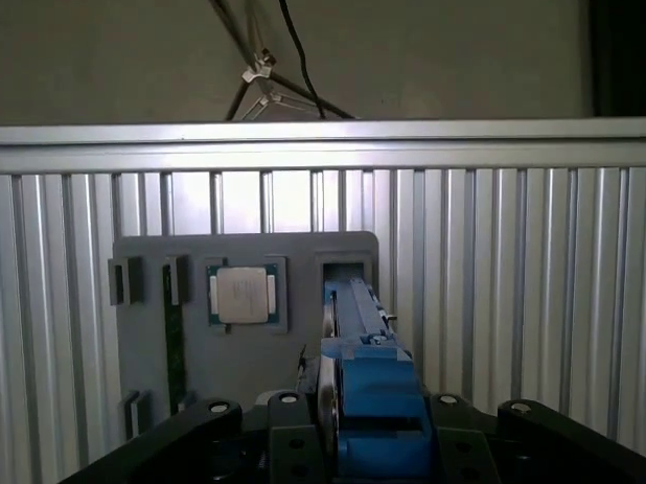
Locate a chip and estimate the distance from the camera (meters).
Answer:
[240, 294], 0.304 meters

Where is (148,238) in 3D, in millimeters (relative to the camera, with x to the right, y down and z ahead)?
(-136, -2, 318)

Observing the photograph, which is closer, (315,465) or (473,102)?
(315,465)

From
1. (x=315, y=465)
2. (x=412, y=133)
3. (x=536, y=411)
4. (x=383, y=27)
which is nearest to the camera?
(x=315, y=465)

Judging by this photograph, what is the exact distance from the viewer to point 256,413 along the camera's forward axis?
10.2 centimetres

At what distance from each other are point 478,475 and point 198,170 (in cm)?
29.5

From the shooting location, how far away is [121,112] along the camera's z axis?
3.573 feet

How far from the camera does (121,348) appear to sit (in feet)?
1.07

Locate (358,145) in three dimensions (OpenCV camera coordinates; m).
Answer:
(0.027, -0.075, 0.318)

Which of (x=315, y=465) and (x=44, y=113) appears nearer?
(x=315, y=465)

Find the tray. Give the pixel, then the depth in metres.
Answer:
[250,356], 0.322 metres

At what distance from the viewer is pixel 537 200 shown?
0.32m

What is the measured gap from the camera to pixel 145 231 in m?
0.33

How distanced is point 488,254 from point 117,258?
0.925 ft

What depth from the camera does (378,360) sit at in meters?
0.11

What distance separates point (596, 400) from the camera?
0.33m

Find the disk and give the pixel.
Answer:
(355, 316)

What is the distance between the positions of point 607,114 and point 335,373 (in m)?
1.21

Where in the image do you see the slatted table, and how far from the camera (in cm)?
[510,284], 32.4 cm

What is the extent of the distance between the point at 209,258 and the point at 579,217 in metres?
0.29

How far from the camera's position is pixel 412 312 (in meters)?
0.33
